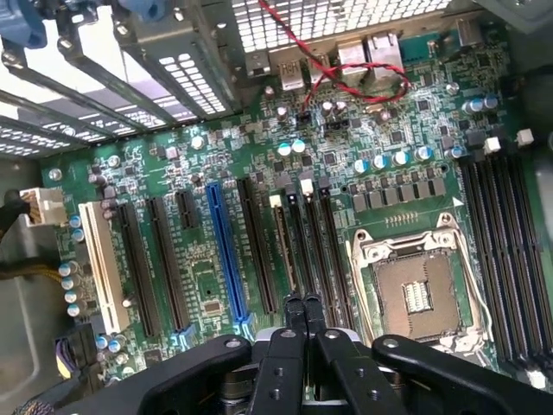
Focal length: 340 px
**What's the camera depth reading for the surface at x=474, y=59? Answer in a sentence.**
The camera is 0.221 m from the surface at x=474, y=59.

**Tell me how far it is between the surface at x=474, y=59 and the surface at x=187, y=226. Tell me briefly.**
Around 0.217 m.

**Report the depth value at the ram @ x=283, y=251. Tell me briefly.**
Looks like 0.221 m.

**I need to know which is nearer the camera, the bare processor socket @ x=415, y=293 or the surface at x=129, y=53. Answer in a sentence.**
It looks like the surface at x=129, y=53 is nearer.

